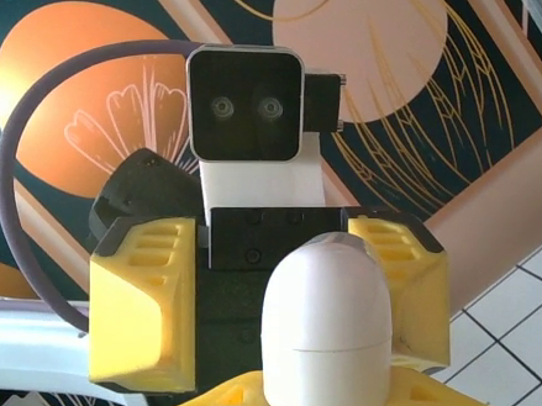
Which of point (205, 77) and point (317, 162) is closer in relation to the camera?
point (205, 77)

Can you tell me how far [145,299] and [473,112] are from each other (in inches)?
27.70

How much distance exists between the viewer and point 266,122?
0.606ft

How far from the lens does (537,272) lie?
62.1cm

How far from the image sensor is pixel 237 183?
0.200 m

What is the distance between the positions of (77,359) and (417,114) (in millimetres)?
575

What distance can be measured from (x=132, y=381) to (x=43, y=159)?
0.638 meters

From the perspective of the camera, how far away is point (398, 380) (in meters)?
0.082

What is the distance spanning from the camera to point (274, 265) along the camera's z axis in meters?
0.188

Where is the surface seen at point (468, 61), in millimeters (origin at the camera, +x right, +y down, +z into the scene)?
(294, -211, 706)

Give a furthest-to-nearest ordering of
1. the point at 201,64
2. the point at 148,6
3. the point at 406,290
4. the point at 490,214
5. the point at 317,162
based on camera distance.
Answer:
the point at 490,214
the point at 148,6
the point at 317,162
the point at 201,64
the point at 406,290

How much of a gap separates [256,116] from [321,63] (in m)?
0.548

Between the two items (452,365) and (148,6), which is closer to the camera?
(452,365)

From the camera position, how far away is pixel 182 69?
688 mm

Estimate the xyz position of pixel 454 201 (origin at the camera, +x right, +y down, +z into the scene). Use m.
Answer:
(0.286, -0.002, 0.734)

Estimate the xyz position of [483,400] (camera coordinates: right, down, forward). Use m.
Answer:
(0.234, 0.219, 0.509)

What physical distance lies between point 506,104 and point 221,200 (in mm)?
655

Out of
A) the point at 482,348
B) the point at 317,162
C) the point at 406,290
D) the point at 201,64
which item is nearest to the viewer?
the point at 406,290

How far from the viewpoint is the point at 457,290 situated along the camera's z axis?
2.424 feet

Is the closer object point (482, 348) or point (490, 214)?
point (482, 348)

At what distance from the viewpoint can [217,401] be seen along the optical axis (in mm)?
79

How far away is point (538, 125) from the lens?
2.370ft

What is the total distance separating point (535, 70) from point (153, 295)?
76.2 centimetres
